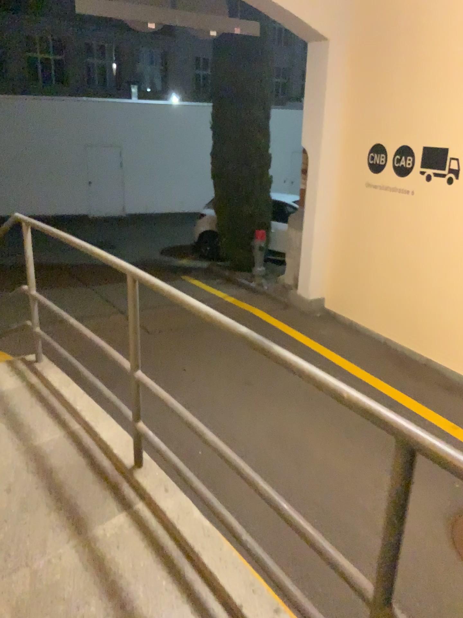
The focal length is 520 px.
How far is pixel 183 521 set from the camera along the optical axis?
80.2 inches

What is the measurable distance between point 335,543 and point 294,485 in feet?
2.06

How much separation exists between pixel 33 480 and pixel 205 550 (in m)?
0.84

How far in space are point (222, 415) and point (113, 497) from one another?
2431mm

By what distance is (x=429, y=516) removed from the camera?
11.4 feet

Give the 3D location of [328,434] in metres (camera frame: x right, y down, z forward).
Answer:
(0.79, 1.07, 4.18)

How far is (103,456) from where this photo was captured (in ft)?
7.87

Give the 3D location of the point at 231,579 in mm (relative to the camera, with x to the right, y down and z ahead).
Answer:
(3, 948, 1773)

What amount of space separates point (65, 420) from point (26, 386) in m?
0.49

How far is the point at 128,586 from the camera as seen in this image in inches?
68.3

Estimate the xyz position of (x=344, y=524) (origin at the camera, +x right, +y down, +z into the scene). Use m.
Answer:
(0.71, 1.38, 3.23)

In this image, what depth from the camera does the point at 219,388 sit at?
16.1ft

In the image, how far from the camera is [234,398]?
15.6ft

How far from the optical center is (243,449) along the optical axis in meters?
4.06

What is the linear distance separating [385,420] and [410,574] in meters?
2.51

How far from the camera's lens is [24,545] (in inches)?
74.6

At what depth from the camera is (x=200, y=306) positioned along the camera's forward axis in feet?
5.22
